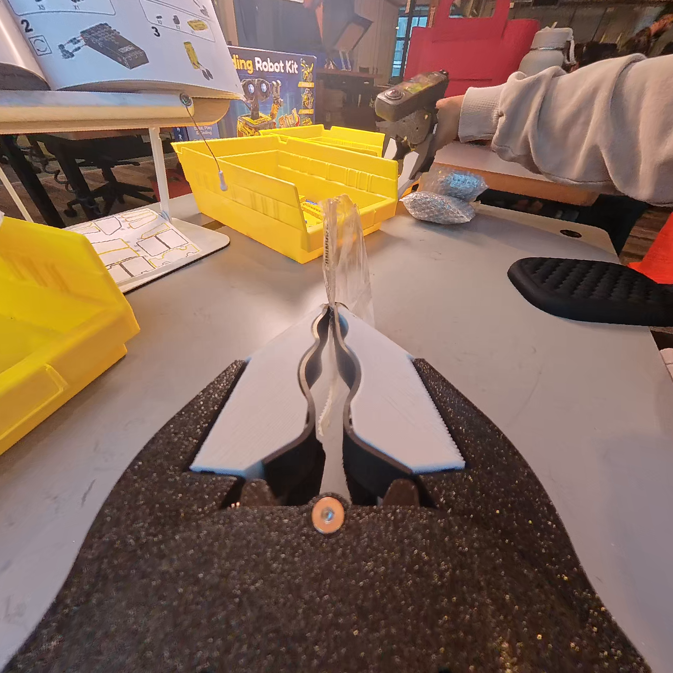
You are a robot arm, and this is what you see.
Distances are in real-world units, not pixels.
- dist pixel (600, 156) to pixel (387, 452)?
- 55.4cm
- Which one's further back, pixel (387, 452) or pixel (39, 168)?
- Pixel (39, 168)
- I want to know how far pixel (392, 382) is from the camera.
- 8.8cm
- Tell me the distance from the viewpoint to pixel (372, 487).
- 7.6cm
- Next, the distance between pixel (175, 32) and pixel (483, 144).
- 94.0cm
